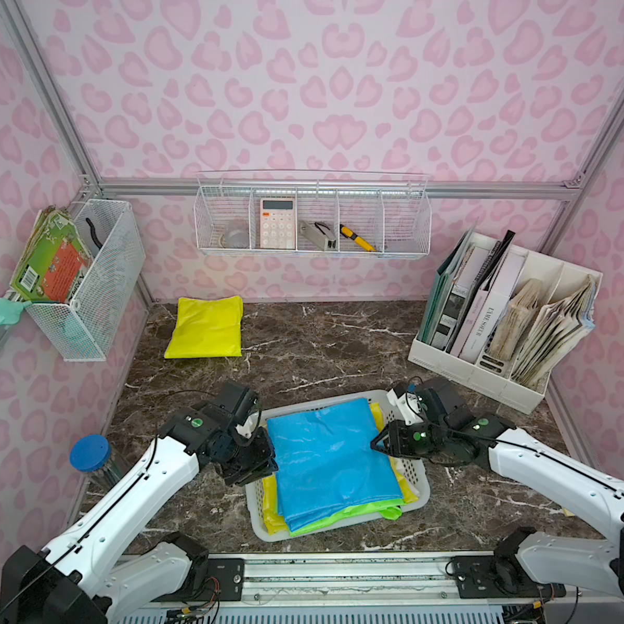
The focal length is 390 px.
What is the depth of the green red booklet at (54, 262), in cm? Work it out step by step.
Edges: (35, 302), (73, 221)
Physical size ~ 17.5 cm
Size in pixels = sqrt((73 - 35)**2 + (302 - 221)**2) = 89 px
Depth = focal length * physical size / size in pixels = 390 * 17.5 / 89 = 76.7 cm
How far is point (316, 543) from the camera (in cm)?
79.8
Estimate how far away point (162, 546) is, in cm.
64.5
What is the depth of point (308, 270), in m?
1.190
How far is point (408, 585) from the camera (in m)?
0.745
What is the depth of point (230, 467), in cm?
64.2
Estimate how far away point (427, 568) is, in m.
0.776
